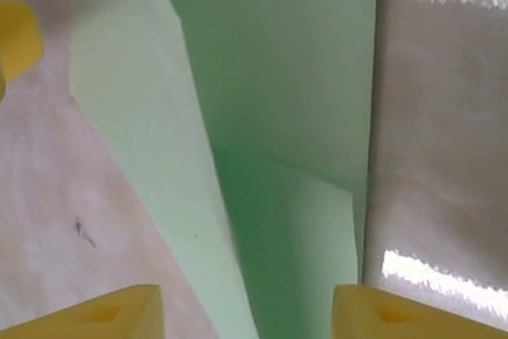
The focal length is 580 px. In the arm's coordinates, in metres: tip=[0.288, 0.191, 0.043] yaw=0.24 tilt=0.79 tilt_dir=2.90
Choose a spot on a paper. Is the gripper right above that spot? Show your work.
Paper: at (227, 46)
Spot straight below the gripper: (352, 254)
Error right in the picture ≈ -0.034 m
Error up in the picture ≈ 0.041 m
Picture right, in the arm's axes = (cos(yaw), sin(yaw)) = (cos(0.24), sin(0.24)) = (0.971, 0.238)
Picture up, in the arm's axes = (-sin(yaw), cos(yaw)) = (-0.238, 0.971)
Move = error right × picture right + error up × picture up = -0.034 × (0.971, 0.238) + 0.041 × (-0.238, 0.971) = (-0.043, 0.032) m
New position = tip + move = (0.288, 0.191) + (-0.043, 0.032) = (0.245, 0.223) m
Length of the move = √((-0.043)² + 0.032²) = 0.054 m
Lined up (within 0.02 m)? 0.054 ≥ 0.02, so no
